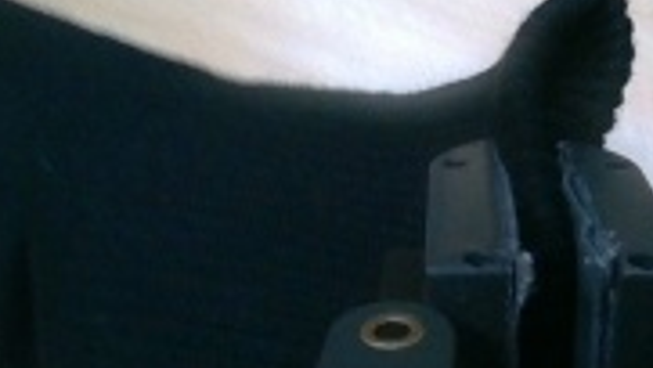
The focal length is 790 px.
Query: Estimate how far from the lens the sock at (x=120, y=232) is. Roughly is fine.
Result: 156 mm
Query: Of the two, pixel (x=196, y=59) and pixel (x=63, y=95), which one is farther back?
Result: pixel (x=196, y=59)
Query: So how far away from us is pixel (x=211, y=156) in this picture? Roughly is fine.
Result: 164 mm
Query: Give an estimate of the distance between pixel (x=196, y=59) and the sock at (x=120, y=232). Roughly is fine.
Result: 78 mm
Query: From this vantage point, how far off is pixel (x=153, y=88)? Roughly is fine.
Result: 181 mm
Query: From where the camera is, is pixel (x=420, y=330) the more distant one compared to pixel (x=211, y=142)?
Result: nope
